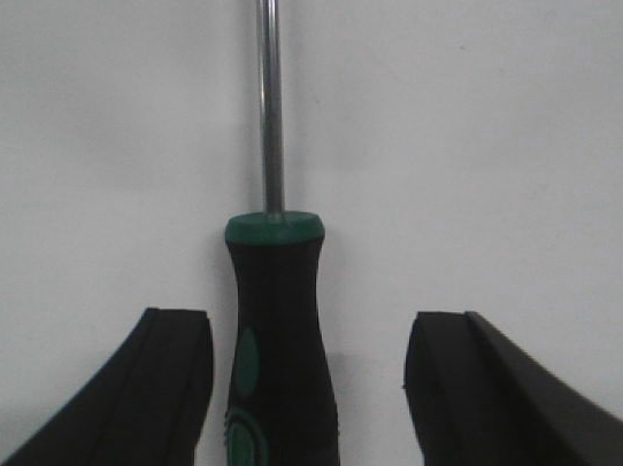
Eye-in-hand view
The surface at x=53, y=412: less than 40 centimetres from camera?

Yep

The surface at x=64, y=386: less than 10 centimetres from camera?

Nope

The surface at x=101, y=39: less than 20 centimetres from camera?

Yep

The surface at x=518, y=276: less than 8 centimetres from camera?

Nope

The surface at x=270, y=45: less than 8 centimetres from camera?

Nope

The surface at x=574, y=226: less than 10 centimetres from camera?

Nope

